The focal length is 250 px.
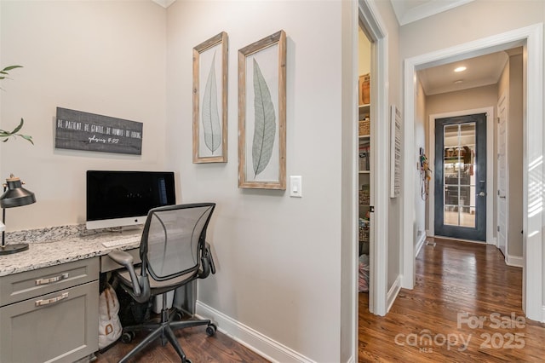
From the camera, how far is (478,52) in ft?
8.04

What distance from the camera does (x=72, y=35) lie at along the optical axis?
198cm

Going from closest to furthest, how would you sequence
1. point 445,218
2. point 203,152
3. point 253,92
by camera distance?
point 253,92 → point 203,152 → point 445,218

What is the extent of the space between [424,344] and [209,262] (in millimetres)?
1653

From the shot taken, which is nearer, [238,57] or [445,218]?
[238,57]

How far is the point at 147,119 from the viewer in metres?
2.44

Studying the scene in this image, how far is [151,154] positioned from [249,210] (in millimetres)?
1306

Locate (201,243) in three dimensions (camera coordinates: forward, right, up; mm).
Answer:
(1800, -507, -441)

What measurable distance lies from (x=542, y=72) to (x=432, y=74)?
2.39 metres

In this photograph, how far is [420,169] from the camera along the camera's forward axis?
425 centimetres

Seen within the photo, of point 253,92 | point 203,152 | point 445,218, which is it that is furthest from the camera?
point 445,218

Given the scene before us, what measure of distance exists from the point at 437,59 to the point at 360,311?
2.62 metres

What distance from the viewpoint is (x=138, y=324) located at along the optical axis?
203cm

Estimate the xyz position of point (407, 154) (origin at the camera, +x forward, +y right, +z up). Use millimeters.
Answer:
(2734, 1463, 291)

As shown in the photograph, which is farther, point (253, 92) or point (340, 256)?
point (253, 92)

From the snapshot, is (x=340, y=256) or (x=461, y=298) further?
(x=461, y=298)

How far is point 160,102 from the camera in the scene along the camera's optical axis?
2.53 metres

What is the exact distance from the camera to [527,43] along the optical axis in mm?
2184

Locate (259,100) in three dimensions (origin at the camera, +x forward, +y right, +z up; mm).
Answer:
(1707, -89, 545)

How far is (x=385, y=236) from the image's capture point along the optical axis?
7.11 ft

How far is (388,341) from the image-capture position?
1.84 m

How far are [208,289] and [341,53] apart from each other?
2.00 m

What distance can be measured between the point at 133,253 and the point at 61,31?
1.78 metres
